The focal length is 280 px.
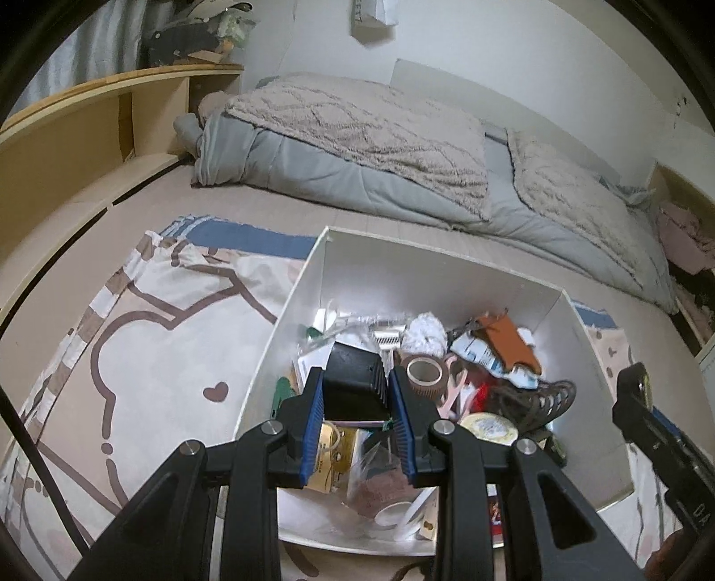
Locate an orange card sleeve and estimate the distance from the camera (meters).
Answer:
(505, 344), 0.251 meters

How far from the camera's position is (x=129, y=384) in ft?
0.643

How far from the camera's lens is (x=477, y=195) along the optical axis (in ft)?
1.877

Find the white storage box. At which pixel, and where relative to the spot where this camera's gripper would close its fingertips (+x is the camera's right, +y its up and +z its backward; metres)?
(286, 313), offset (-0.047, 0.030, -0.056)

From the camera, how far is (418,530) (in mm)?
163

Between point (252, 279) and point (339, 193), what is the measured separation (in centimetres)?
32.4

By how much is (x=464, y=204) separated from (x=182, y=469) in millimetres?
658

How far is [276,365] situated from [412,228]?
18.65 inches

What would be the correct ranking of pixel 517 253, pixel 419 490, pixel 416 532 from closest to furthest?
pixel 419 490
pixel 416 532
pixel 517 253

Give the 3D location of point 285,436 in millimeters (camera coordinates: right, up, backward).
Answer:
(-21, -39, -75)

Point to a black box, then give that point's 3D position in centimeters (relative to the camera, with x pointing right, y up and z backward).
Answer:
(355, 380), at (0.0, -2.9, -10.4)

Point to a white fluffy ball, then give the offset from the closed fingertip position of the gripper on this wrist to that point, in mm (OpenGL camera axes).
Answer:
(425,333), offset (68, 8, -130)

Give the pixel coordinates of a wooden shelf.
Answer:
(67, 134)

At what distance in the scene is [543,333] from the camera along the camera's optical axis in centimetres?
30.0

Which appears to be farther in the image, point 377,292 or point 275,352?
point 377,292

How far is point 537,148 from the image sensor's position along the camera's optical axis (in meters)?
0.625

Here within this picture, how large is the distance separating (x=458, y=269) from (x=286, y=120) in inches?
19.62

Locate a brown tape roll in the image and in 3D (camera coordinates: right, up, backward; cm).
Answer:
[425, 373], at (5.6, -5.4, -21.1)

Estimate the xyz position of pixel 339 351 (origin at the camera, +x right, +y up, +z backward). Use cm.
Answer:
(-0.7, -2.0, -11.9)

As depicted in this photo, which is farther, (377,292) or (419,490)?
(377,292)

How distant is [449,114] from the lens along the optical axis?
633 mm

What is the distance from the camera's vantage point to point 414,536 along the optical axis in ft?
0.522

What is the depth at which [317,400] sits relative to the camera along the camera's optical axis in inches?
3.79
